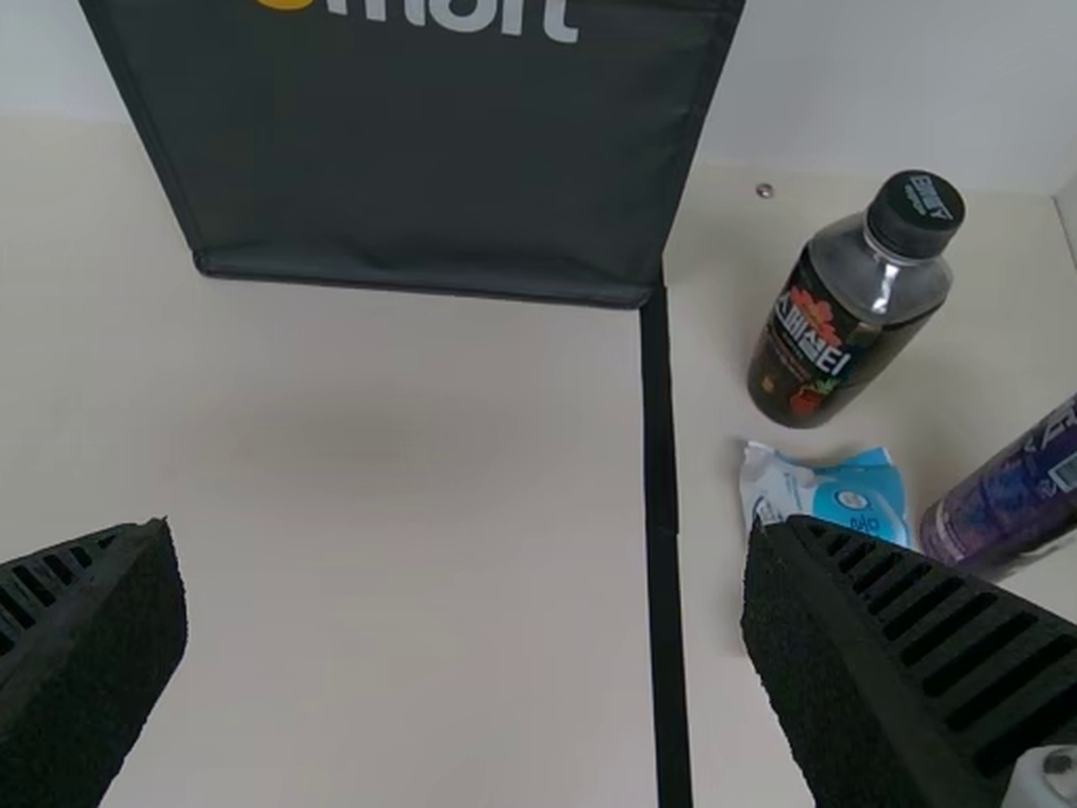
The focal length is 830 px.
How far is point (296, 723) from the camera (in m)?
0.41
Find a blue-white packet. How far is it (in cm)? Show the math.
Position in the image: (826, 490)
Edges: (741, 490), (906, 498)
Apparent size = √((906 − 741)² + (498 − 490)²) = 165 px
Real size ≈ 8.7 cm
Depth = focal length × real size ÷ apparent size = 830 × 8.7 ÷ 165 = 43.8 cm
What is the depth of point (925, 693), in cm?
7.8
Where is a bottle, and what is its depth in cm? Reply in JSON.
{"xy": [849, 304], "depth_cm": 40.7}
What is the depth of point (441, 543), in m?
0.46
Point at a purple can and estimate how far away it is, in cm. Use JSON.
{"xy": [1057, 484], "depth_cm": 38.2}
